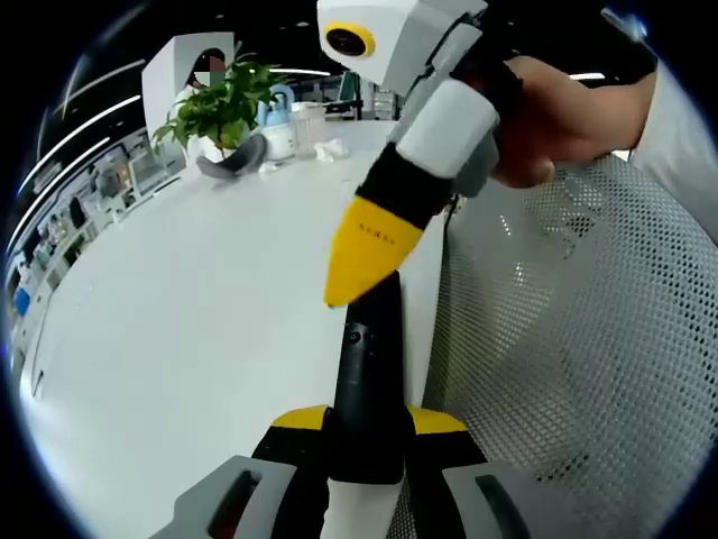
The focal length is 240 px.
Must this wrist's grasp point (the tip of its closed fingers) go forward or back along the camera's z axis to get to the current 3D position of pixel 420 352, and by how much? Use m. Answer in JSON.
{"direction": "forward", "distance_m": 0.027}

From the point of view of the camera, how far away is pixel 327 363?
0.15 meters

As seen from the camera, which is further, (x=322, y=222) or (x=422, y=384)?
(x=322, y=222)

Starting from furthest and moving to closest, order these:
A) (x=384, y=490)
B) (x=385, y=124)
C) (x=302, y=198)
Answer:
(x=385, y=124), (x=302, y=198), (x=384, y=490)

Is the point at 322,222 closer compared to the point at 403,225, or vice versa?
the point at 403,225

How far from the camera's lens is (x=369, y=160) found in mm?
453

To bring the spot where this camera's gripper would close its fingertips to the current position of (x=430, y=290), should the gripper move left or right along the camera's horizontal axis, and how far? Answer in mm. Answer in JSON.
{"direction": "right", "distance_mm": 50}

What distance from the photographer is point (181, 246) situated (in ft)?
0.83

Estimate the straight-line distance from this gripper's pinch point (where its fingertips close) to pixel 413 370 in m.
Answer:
0.03

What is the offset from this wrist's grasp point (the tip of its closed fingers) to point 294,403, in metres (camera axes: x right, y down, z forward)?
(-0.044, 0.018, 0.001)

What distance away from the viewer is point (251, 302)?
0.18 metres

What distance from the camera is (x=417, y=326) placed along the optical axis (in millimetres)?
166

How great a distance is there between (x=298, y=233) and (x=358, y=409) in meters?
0.21

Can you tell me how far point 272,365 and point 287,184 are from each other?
0.33 m

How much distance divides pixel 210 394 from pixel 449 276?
0.727 feet

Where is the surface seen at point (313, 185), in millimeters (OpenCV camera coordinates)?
(-95, -169, 352)

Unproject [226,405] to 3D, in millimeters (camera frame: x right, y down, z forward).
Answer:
(-95, 76, 120)

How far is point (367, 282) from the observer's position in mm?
88

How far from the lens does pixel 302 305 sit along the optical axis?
17.9 cm

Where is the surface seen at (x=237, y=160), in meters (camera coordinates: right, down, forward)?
(-0.329, -0.317, 0.448)

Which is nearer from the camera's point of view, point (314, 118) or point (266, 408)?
point (266, 408)

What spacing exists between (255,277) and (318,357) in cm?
10.7

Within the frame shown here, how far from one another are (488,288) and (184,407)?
0.808 ft

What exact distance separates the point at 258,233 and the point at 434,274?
207 millimetres

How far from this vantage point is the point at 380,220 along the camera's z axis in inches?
2.96

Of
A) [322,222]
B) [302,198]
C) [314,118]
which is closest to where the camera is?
[322,222]

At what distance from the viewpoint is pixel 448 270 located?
222mm
